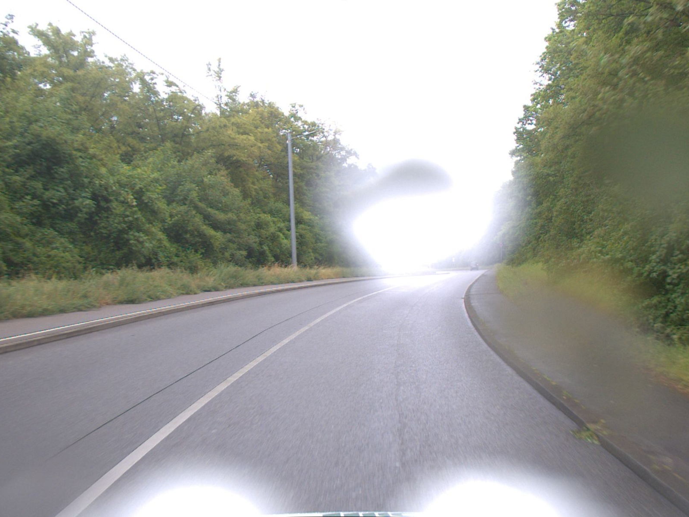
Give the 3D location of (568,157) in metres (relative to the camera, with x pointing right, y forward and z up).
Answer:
(9.08, 28.28, 3.92)

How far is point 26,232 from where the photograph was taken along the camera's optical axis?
2304 cm

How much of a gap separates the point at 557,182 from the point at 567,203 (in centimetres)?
104

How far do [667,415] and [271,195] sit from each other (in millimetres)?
49421

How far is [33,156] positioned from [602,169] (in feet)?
65.8

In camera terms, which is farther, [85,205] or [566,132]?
[85,205]

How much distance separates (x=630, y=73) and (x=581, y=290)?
16.0m

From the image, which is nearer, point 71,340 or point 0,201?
point 71,340

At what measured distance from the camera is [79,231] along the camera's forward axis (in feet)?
82.1

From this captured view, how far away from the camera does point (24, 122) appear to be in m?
25.4

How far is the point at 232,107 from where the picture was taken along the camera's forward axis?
52328 millimetres

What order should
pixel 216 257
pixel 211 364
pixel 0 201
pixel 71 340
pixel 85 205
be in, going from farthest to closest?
1. pixel 216 257
2. pixel 85 205
3. pixel 0 201
4. pixel 71 340
5. pixel 211 364

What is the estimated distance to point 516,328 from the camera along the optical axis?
1390cm

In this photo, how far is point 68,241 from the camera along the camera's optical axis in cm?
2441

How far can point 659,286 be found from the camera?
1268 centimetres

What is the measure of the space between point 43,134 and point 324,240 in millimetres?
40366

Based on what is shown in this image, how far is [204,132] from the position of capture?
45.2m

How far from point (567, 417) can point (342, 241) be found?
6136cm

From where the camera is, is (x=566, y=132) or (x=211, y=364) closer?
(x=211, y=364)

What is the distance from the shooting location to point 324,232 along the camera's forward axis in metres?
64.1

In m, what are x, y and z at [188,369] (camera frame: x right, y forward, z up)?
(-2.09, 9.32, -1.42)

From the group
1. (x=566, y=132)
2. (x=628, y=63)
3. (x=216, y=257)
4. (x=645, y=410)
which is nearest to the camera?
(x=645, y=410)

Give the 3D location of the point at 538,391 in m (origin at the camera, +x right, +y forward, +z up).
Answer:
(2.25, 8.05, -1.47)
